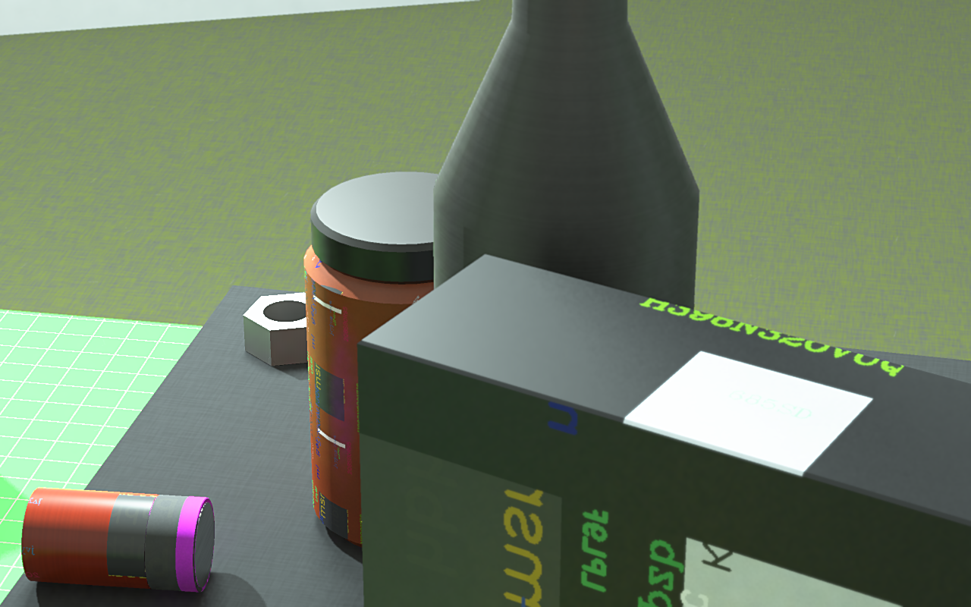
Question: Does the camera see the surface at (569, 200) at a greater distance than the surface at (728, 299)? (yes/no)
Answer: no

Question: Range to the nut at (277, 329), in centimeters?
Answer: 93.3

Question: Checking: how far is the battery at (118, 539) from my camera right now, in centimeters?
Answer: 77.4

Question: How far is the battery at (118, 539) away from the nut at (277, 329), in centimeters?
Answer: 17.8

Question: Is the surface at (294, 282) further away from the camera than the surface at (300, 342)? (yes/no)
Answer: yes

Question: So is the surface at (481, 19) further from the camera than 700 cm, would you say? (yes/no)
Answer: no

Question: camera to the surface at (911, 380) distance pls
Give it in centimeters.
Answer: 52.4

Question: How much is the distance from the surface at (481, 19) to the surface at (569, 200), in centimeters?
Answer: 348.0

